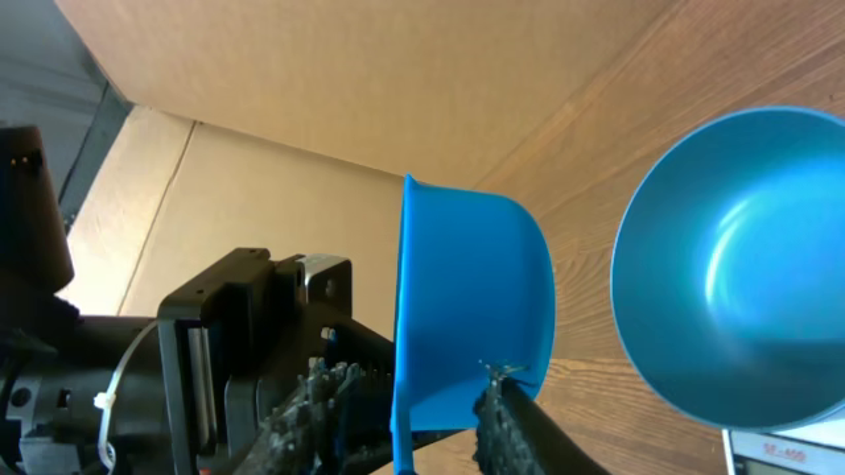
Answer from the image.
Q: Left/right offset of the scale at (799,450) with respect to the end effector? Answer in a sentence.
A: I need to move sideways to line up with the scale, and the move is 21.9 cm to the right.
Q: Give me the fingertip distance to the blue bowl at (729,271). Answer in a sentence.
A: The distance from the fingertips to the blue bowl at (729,271) is 28.3 cm.
Q: Would a 5 cm advance of the TCP along its approach vector fall short of the scale? Yes or no?
A: yes
